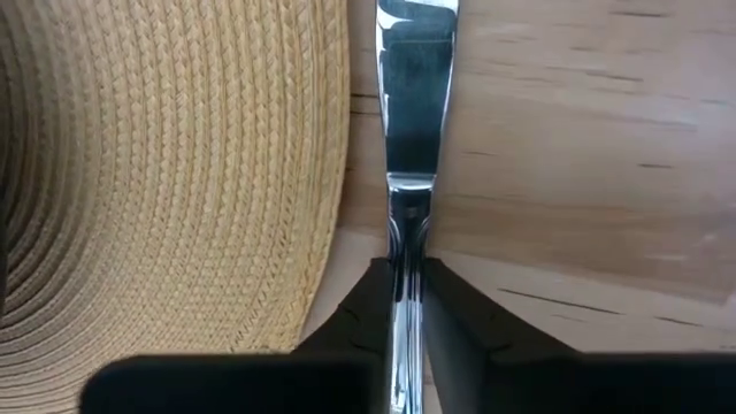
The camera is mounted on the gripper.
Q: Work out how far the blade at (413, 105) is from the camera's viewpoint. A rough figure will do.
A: About 9 cm.
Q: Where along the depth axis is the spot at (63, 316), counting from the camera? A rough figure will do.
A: Its depth is about 12 cm.
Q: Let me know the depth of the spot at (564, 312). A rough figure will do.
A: 11 cm.
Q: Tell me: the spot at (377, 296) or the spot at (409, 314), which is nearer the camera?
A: the spot at (377, 296)
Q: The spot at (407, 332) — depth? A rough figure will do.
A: Depth: 11 cm.
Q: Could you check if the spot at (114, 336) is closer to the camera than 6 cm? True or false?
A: False.
